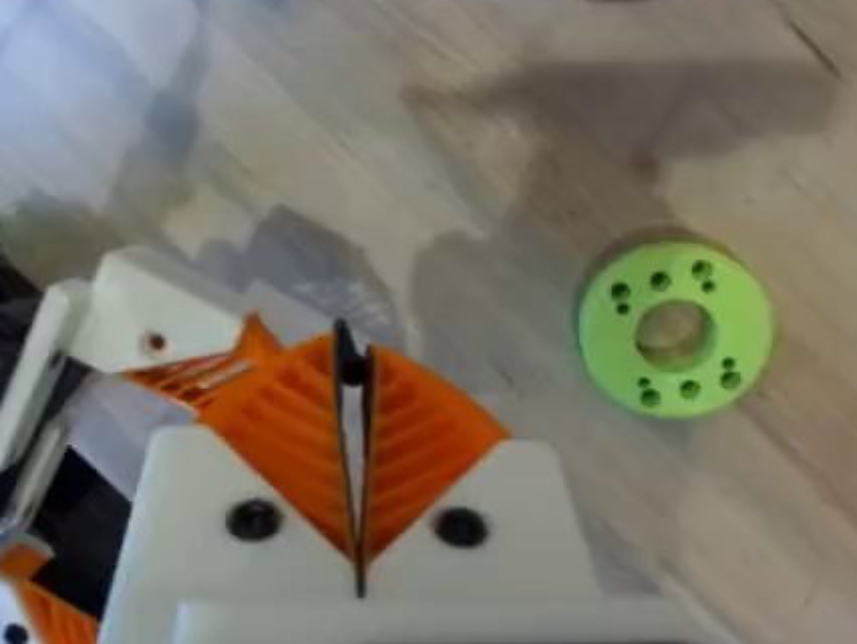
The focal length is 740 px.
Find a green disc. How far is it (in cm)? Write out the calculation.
Location: (689, 379)
Edges: (674, 242), (674, 417)
Apparent size = 417 - 242 = 175 px
Actual size ≈ 8.9 cm
Depth = focal length · actual size / apparent size = 740 · 8.9 / 175 = 37.6 cm
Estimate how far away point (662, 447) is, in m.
0.398
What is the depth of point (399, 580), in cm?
12.3
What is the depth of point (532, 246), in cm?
38.3
